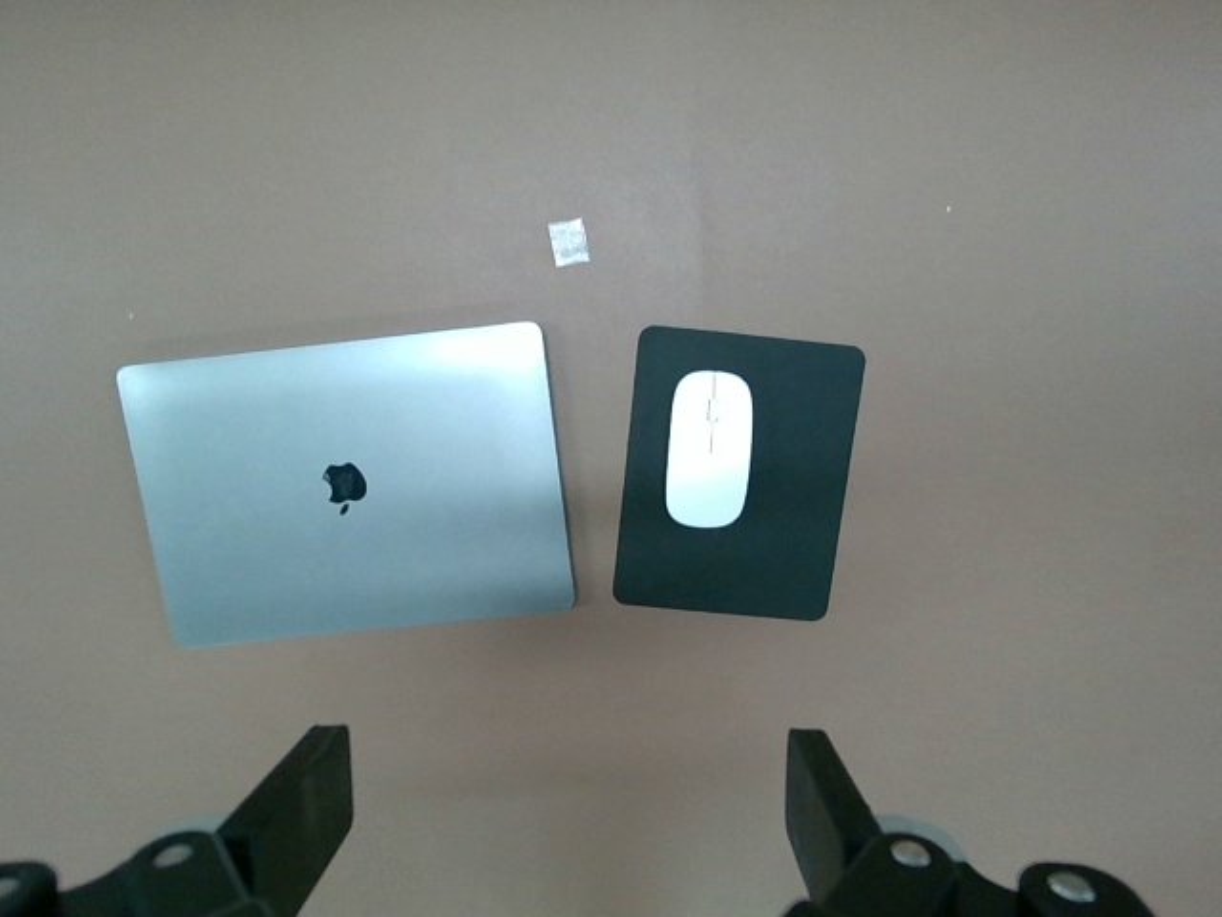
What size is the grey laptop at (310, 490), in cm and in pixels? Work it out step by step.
True size ≈ 29.9 cm
Edges: (146, 509), (555, 464)
Apparent size = √((555 − 146)² + (509 − 464)²) = 411 px
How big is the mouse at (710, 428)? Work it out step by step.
True size ≈ 11.4 cm
Edges: (704, 528), (715, 372)
Apparent size = √((715 − 704)² + (528 − 372)²) = 156 px
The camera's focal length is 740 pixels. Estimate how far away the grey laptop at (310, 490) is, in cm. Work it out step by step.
Distance = focal length × true size / apparent size = 740 × 29.9 / 411 = 53.8 cm
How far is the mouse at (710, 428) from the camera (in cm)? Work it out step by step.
Distance = focal length × true size / apparent size = 740 × 11.4 / 156 = 54.1 cm
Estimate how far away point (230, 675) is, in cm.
56.4
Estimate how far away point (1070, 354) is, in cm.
52.9
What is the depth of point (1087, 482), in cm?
54.5
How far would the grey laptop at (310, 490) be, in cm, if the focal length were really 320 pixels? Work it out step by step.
Distance = focal length × true size / apparent size = 320 × 29.9 / 411 = 23.3 cm
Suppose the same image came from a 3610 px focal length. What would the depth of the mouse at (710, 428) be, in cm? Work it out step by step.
Distance = focal length × true size / apparent size = 3610 × 11.4 / 156 = 263.8 cm
